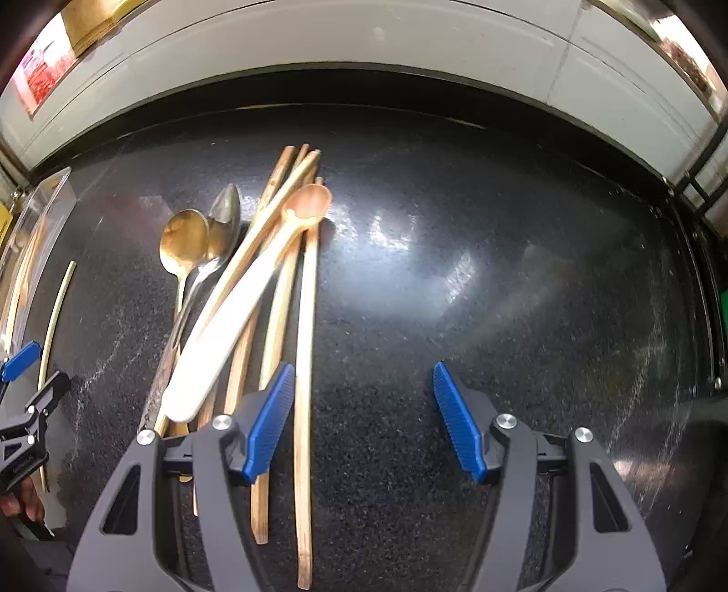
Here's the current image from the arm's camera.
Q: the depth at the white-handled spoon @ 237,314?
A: around 12.0 centimetres
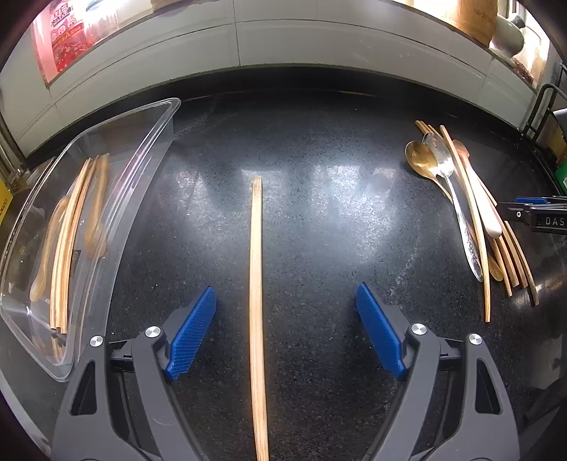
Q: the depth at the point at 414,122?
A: around 23.8 centimetres
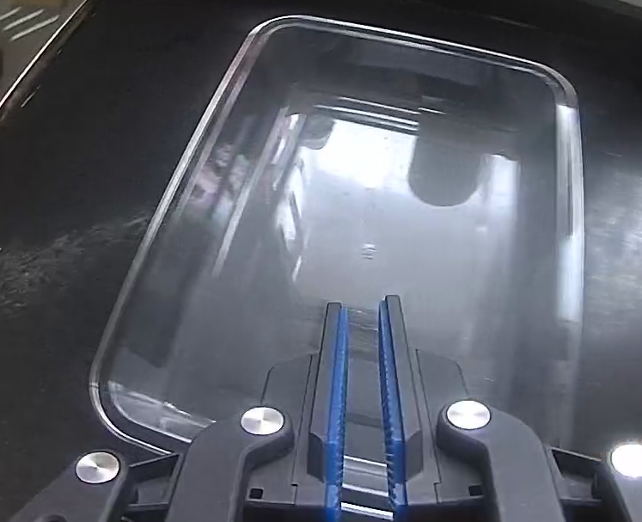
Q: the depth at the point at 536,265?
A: around 28.3 centimetres
